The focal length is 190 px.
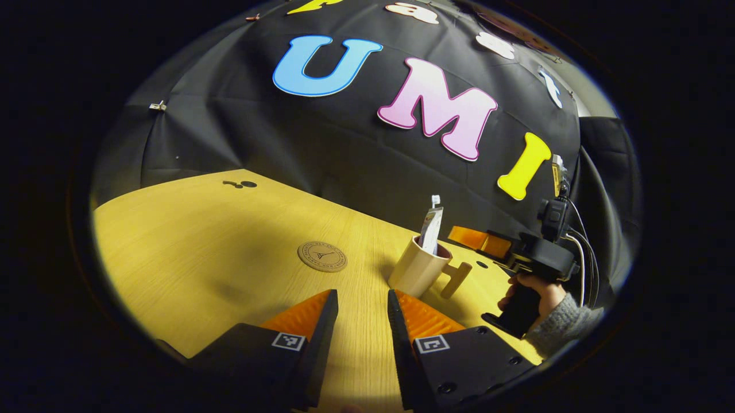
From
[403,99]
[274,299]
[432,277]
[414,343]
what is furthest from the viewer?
[403,99]

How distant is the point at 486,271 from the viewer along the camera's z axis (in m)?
0.530

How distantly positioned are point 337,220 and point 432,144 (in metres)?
0.389

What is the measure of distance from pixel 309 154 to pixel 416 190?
380mm

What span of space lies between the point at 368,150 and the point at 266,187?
1.157 ft

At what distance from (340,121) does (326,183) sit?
244mm

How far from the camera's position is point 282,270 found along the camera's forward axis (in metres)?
0.239

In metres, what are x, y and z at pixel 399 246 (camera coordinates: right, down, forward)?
(0.090, 0.111, 0.495)

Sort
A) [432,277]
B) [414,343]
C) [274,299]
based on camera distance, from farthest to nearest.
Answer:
[432,277] → [274,299] → [414,343]

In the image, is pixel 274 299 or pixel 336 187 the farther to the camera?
pixel 336 187

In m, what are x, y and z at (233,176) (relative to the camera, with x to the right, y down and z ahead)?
(-0.449, -0.131, 0.494)

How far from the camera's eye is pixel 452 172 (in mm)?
545

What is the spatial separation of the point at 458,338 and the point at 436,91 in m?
0.624

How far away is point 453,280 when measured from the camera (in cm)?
28.0

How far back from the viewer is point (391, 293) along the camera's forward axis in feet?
0.445

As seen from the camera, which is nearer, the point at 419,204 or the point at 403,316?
the point at 403,316

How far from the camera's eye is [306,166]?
58.7 cm

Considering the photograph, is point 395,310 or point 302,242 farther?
point 302,242

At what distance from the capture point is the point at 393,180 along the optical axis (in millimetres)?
577

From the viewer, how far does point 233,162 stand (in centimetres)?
55.7

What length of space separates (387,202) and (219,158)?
678mm

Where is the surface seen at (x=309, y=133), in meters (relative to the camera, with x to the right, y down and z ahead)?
(-0.179, -0.278, 0.512)

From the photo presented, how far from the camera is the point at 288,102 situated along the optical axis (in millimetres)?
445
